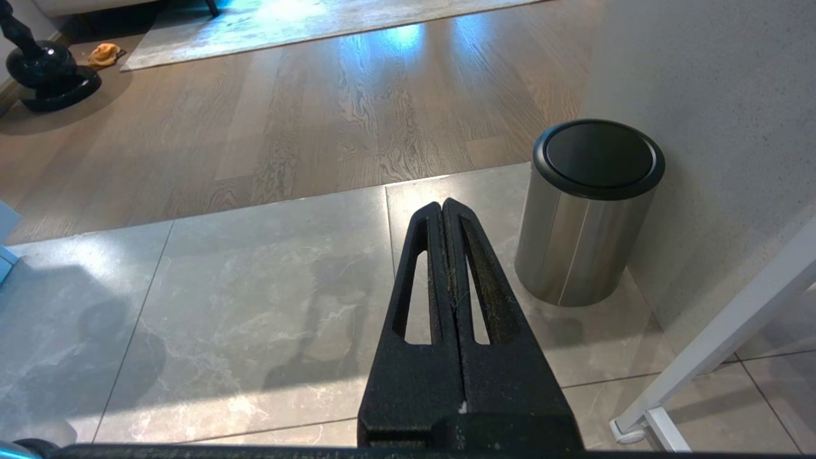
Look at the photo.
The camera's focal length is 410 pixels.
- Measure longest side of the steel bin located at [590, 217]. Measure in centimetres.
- 35.2 cm.
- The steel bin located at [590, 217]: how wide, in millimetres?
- 191 mm.
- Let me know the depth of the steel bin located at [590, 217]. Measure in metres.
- 0.630 m.
